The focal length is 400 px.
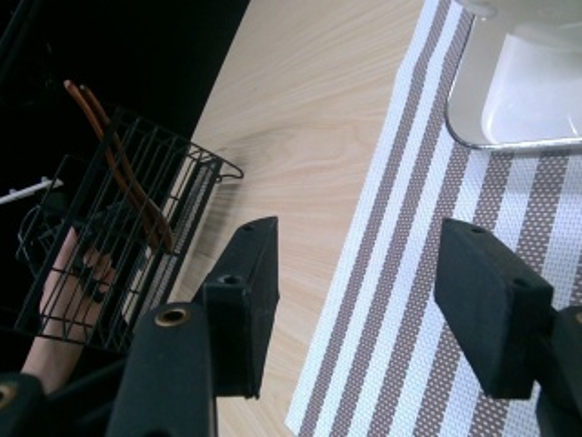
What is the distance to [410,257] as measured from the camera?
0.19 meters

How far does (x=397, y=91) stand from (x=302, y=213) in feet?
0.35

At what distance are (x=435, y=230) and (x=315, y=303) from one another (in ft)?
0.29

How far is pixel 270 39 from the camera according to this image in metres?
0.53

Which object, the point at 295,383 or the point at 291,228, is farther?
the point at 291,228

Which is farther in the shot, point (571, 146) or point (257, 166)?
point (257, 166)

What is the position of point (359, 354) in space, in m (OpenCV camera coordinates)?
(0.034, 0.068, 0.195)

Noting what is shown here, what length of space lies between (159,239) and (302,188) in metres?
0.19

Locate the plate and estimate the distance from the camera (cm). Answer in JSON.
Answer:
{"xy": [571, 110], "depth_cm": 14.5}

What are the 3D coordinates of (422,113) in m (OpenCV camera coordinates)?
(0.075, -0.060, 0.221)

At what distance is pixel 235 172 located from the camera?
1.458 ft

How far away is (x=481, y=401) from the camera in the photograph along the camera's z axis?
13.7 centimetres

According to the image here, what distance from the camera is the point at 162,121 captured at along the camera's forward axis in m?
1.20

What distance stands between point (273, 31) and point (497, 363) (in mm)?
538

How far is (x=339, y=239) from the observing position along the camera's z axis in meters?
0.24

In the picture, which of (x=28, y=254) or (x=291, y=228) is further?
(x=28, y=254)

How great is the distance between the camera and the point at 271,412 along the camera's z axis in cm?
23.6

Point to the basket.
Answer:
(117, 246)

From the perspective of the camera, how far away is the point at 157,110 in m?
1.19
